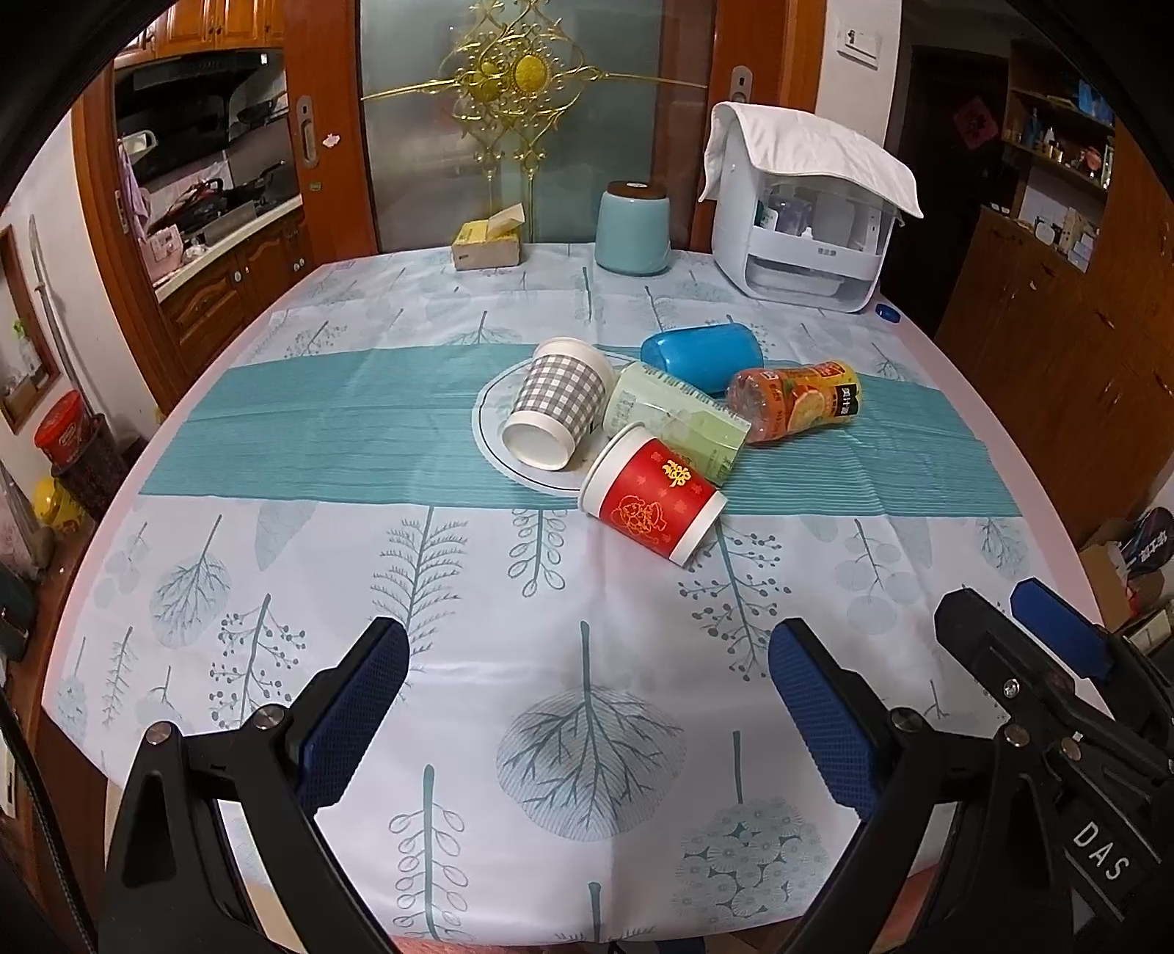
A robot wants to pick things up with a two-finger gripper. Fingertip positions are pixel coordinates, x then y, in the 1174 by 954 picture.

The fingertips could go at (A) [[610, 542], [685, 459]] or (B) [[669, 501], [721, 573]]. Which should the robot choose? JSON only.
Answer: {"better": "A", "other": "finger_hits_object"}

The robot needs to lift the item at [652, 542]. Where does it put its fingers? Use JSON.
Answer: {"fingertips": [[660, 561], [724, 513]]}

